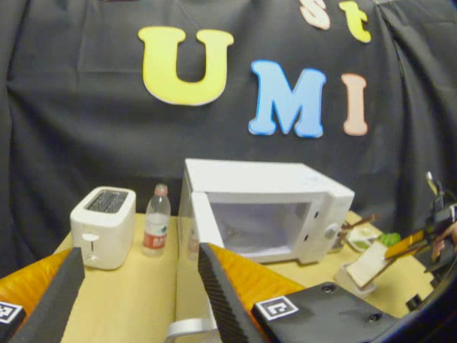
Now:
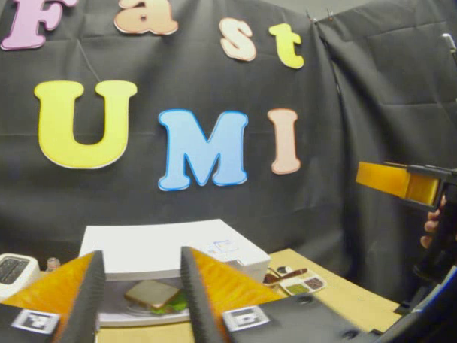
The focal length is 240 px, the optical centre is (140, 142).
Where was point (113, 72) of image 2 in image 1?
[210, 24]
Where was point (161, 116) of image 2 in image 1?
[254, 64]
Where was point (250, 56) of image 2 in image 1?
[325, 25]
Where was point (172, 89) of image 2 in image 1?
[260, 45]
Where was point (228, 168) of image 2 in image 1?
[308, 121]
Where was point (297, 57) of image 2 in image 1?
[365, 32]
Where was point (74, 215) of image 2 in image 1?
[169, 151]
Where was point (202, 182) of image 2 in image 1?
[286, 130]
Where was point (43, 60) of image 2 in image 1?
[142, 10]
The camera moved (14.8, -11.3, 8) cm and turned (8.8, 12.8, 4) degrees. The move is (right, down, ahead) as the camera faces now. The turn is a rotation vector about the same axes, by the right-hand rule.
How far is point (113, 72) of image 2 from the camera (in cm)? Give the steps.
Match in image 1: (210, 24)
Lens distortion: too large to triangulate
Depth ~ 83.7 cm
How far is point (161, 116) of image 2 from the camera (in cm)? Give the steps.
Match in image 1: (254, 64)
Lens distortion: too large to triangulate
Depth ~ 83.8 cm
